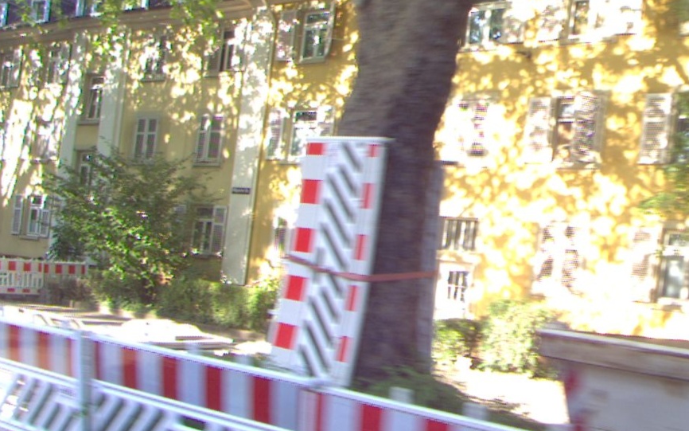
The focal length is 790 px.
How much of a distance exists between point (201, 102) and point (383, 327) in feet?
75.5

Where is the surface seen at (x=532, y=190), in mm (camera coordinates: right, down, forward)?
(4539, -646, 18779)

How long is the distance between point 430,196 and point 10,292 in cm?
2052

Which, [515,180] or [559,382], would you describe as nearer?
[559,382]

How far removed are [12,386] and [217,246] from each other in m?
19.9

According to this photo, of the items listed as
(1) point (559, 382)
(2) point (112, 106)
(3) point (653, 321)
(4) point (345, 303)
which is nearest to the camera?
(1) point (559, 382)

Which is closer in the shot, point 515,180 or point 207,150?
point 515,180

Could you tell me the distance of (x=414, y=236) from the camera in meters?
6.71

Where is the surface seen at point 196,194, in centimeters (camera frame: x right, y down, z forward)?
(-477, -58, 2806)

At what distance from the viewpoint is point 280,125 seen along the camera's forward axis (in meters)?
25.0

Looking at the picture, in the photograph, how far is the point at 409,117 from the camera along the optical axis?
649 cm

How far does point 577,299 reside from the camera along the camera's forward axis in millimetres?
17420

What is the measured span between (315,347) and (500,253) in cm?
1309

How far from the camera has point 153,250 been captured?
956 inches

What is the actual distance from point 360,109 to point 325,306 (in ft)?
5.20

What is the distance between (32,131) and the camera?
35.4 m

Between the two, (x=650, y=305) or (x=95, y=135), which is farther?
(x=95, y=135)

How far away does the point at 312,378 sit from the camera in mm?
6612

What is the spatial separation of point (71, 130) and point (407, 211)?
2881 cm

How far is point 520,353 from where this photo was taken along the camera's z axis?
1528cm

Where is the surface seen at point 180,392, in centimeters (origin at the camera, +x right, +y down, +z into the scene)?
(-96, 102, 488)

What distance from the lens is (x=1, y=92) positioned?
122 feet

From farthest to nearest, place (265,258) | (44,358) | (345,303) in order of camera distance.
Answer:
(265,258)
(345,303)
(44,358)
